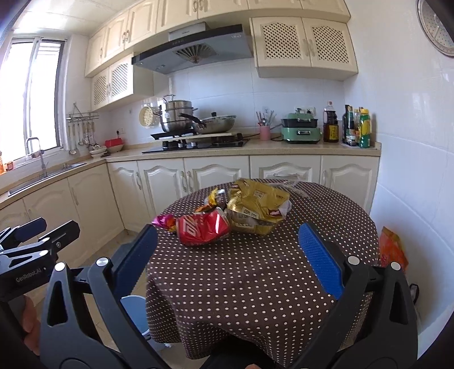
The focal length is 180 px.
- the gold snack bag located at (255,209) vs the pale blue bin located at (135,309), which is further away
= pale blue bin
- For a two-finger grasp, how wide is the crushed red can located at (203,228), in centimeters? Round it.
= 10
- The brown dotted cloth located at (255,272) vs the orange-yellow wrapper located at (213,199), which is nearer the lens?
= brown dotted cloth
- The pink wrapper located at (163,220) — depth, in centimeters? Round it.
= 36
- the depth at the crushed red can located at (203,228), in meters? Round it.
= 0.34
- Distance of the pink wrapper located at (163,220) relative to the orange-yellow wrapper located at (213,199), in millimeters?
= 137
